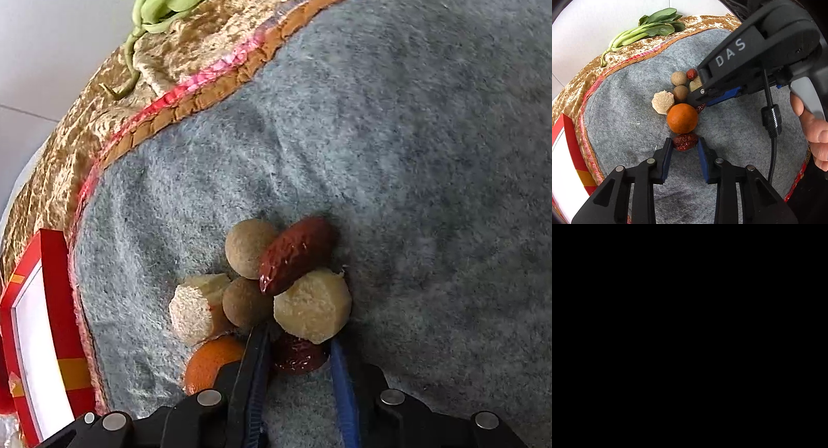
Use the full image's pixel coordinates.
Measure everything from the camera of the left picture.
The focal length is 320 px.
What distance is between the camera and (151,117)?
162 mm

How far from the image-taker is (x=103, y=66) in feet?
0.809

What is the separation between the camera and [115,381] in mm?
182

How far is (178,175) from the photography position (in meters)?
0.146

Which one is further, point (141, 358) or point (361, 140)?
point (141, 358)

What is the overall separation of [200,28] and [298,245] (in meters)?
0.159

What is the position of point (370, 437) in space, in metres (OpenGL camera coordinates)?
(0.023, -0.052, -0.062)

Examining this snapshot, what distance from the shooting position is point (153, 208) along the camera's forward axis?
15.8cm

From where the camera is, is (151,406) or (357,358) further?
(151,406)

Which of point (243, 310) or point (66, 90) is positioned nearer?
point (243, 310)

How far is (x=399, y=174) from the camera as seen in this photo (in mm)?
93

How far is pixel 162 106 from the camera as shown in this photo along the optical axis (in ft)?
0.525

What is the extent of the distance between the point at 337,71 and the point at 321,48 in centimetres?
1.3

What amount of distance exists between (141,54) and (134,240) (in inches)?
5.75

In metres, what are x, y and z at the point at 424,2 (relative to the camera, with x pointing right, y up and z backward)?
(0.051, 0.082, -0.085)

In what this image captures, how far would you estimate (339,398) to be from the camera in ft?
0.282
